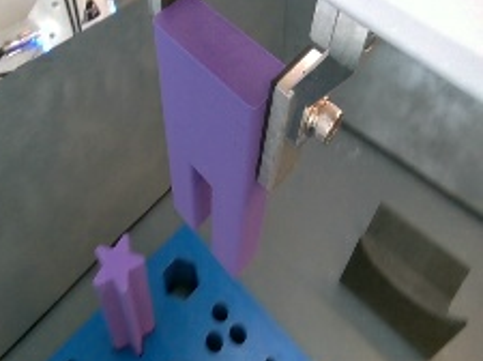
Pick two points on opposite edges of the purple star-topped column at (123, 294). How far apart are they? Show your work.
Real span ≈ 4.3 cm
Edges: (102, 298), (148, 291)
Span in pixels = √((148 - 102)² + (298 - 291)²) = 47 px
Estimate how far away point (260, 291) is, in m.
0.443
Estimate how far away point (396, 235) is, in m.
0.466
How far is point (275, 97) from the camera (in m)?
0.111
